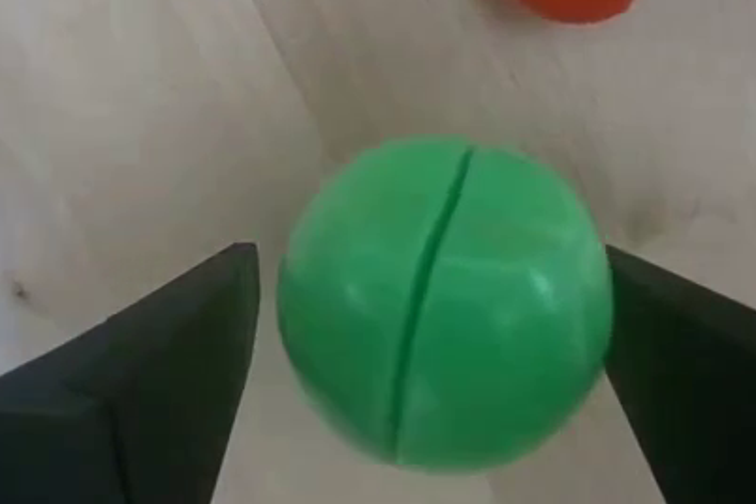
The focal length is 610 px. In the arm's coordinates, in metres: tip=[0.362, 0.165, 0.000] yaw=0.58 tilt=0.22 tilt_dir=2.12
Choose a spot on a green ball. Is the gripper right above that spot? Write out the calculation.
Green ball: pixel (441, 299)
Where the gripper would land: (436, 270)
Offset right in the picture ≈ -0.003 m
Offset up in the picture ≈ 0.007 m, after correcting for the viewing angle (in raw pixels, the point is below the landing spot)
Picture right, in the arm's axes = (cos(yaw), sin(yaw)) = (cos(0.58), sin(0.58)) = (0.836, 0.548)
Picture up, in the arm's axes = (-sin(yaw), cos(yaw)) = (-0.548, 0.836)
Move = offset right · picture right + offset up · picture up = -0.003 · (0.836, 0.548) + 0.007 · (-0.548, 0.836) = (-0.006, 0.004) m
New position = tip + move = (0.362, 0.165) + (-0.006, 0.004) = (0.356, 0.169) m
Distance to move = √((-0.006)² + 0.004²) = 0.007 m
Lined up (within 0.02 m)? 0.007 < 0.02, so yes
